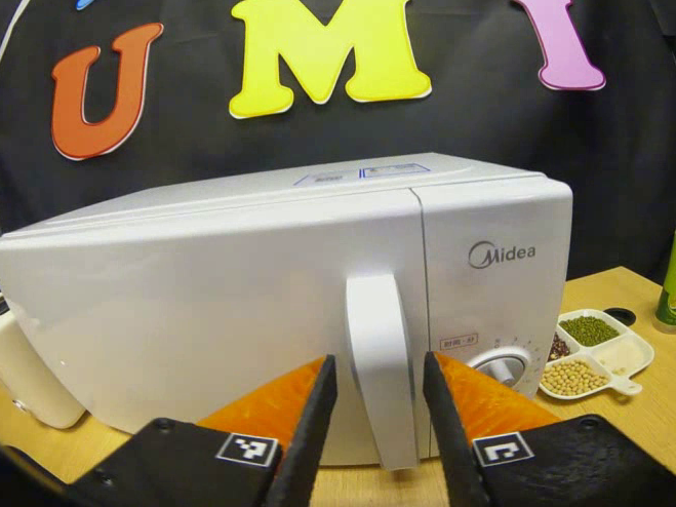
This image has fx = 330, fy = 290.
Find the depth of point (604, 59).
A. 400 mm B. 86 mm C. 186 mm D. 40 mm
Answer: A
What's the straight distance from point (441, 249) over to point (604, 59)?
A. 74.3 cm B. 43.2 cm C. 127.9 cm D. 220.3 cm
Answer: A
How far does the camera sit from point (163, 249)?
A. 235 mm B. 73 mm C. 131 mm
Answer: C
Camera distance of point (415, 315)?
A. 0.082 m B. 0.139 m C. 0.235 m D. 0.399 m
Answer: B
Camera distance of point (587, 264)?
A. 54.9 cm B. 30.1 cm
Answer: A
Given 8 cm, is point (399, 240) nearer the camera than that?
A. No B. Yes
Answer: A
